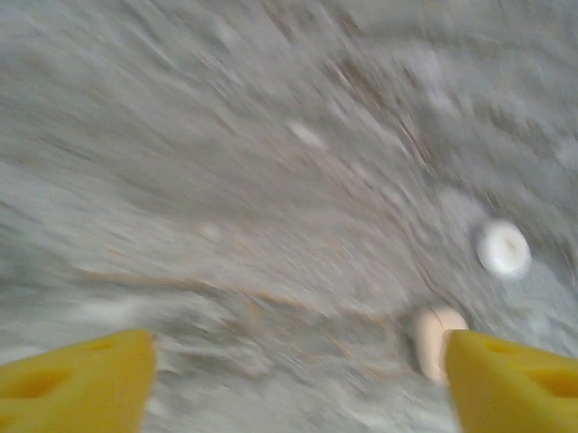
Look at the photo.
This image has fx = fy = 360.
Question: Farther one, the spot at pixel (485, 158) or the spot at pixel (38, 300)?
Answer: the spot at pixel (485, 158)

Question: Does the spot at pixel (235, 313) or the spot at pixel (349, 164) sit farther from the camera?
Answer: the spot at pixel (349, 164)

Question: Say the depth of the spot at pixel (196, 164).
Answer: 26.2 centimeters

